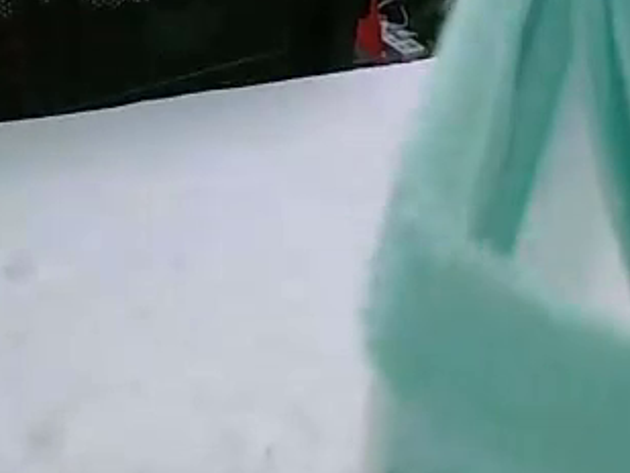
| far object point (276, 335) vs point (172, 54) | point (172, 54) |
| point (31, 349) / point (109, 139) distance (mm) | 144 |
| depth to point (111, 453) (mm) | 306 |
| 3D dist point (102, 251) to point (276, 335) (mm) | 90 |
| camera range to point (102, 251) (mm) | 392 |
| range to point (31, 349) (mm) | 347 |
